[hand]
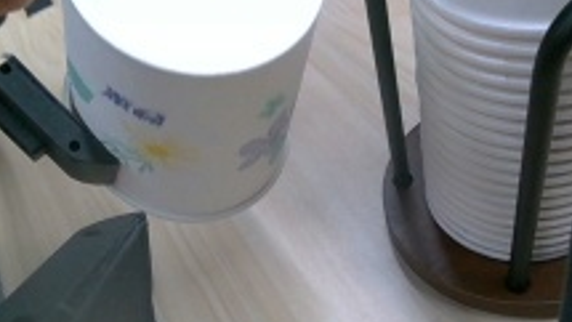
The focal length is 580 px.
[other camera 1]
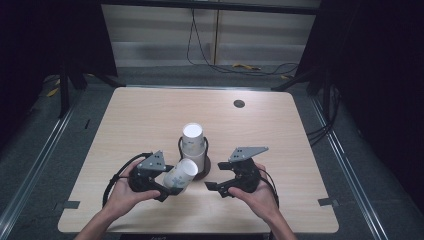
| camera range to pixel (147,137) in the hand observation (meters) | 0.142 |
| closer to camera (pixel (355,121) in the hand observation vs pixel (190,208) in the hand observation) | pixel (190,208) in the hand observation |
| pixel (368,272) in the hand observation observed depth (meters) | 0.228 |
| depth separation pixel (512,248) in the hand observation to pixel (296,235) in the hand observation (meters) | 0.070 |
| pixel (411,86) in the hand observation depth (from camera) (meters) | 0.292 |
